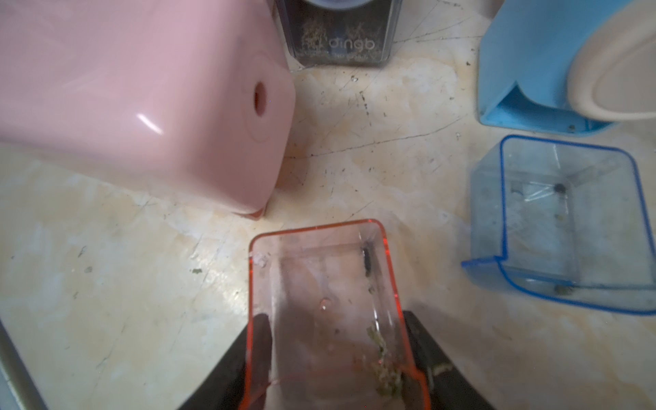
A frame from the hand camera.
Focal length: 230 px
Prompt: How far vertically does the freed tray at (319, 283) sit from the gripper's forward line, in the gripper's own frame, in m?
Response: Offset is 0.008 metres up.

Prompt: How far apart sideways are the gripper tips and the freed tray at (319, 283), and in what direction, in m?
Response: It's 0.006 metres to the left.

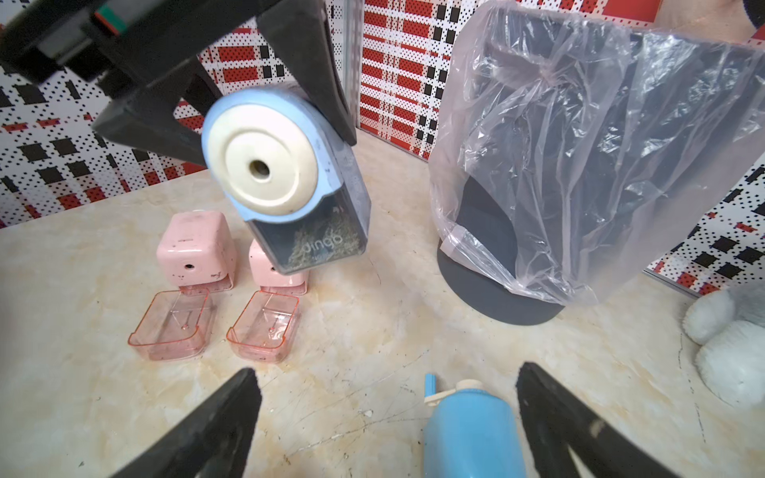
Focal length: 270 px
Prompt: How far vertically does the light blue sharpener at (472, 430) sit from the gripper's forward line, in the gripper's own frame, in m?
Response: Offset is 0.105 metres down.

Prompt: How far apart sideways are the gripper tips and the blue-grey pencil sharpener at (286, 174), and in what direction, in m?
Response: It's 0.044 metres to the left.

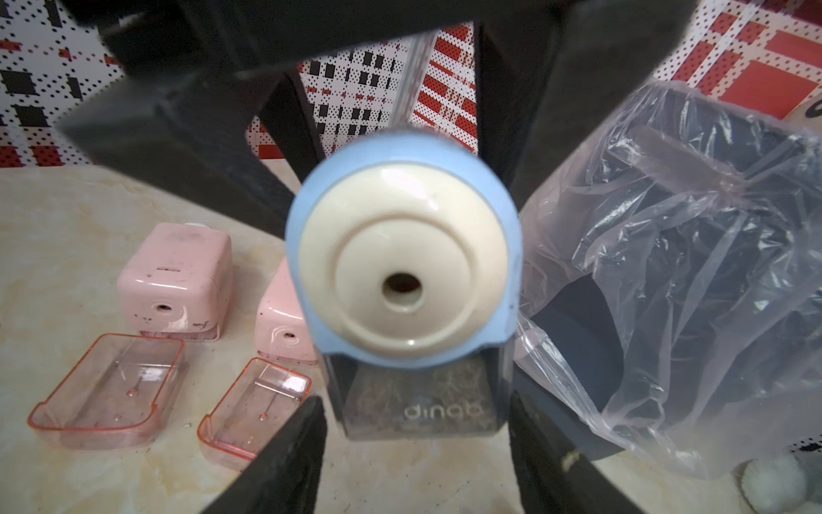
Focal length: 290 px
Prompt: How far vertically does the sharpener sit from the gripper's forward line, in the gripper's own frame, in m?
Response: Offset is 0.055 metres up.

Prompt: How far apart sideways are the gripper tips and the sharpener, and in what direction, in m?
Response: It's 0.003 metres to the left.

